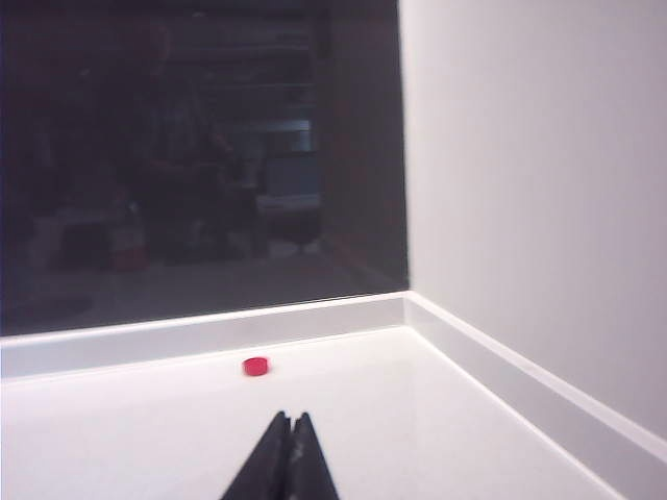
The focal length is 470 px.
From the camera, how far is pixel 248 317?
0.674 m

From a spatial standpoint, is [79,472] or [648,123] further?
[79,472]

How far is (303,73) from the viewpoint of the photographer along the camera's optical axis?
2.197 ft

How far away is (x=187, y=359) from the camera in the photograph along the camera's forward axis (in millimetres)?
656

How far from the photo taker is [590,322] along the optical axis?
405 millimetres

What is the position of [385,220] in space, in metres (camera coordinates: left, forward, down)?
(-0.070, 0.729, -0.043)

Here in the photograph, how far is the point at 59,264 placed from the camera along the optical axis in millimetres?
617

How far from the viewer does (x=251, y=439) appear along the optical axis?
1.497 feet

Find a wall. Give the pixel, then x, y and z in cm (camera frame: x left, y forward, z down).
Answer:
[542, 186], at (-19.2, 45.0, -5.8)

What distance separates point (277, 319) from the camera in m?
0.685

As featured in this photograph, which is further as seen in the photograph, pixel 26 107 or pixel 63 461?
pixel 26 107

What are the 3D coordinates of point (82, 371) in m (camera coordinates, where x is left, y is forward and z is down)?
(0.336, 0.623, 0.161)

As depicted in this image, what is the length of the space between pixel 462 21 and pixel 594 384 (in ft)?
1.375

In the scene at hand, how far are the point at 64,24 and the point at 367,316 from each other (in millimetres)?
556

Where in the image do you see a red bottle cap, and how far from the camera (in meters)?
(255, 366), 0.605 meters

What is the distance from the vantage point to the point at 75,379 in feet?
1.988

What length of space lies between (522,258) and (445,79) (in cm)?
26.5

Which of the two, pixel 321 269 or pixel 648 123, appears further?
pixel 321 269

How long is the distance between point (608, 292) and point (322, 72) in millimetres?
475
